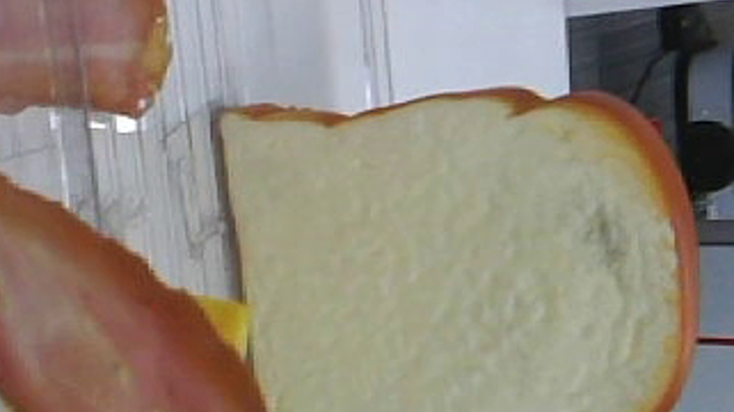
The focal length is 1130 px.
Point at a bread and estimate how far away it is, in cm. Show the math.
Pixel: (472, 264)
Opposite edges: (245, 290), (697, 257)
Size in pixels = √((697 − 245)² + (290 − 257)²) = 453 px
Physical size ≈ 13.2 cm
Depth = focal length × physical size / size in pixels = 1130 × 13.2 / 453 = 32.9 cm
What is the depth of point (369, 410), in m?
0.339
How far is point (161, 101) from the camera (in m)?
0.332
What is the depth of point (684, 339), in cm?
29.4
